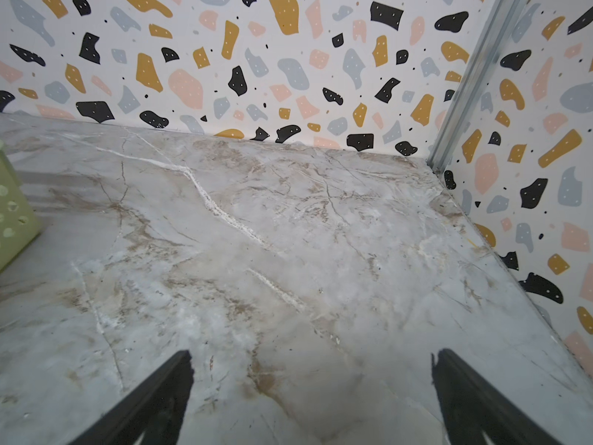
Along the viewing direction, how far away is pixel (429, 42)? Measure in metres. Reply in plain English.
Along the camera's viewing axis, pixel (429, 42) is 0.40 m out.
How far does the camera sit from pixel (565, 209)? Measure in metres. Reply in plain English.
The camera is separated from pixel (565, 209) by 0.28 m.
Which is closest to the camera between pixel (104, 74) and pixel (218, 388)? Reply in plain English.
Weighing pixel (104, 74) against pixel (218, 388) for camera distance, the nearer is pixel (218, 388).
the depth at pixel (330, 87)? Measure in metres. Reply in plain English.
Seen from the camera, pixel (330, 87) lies at a depth of 0.44 m.
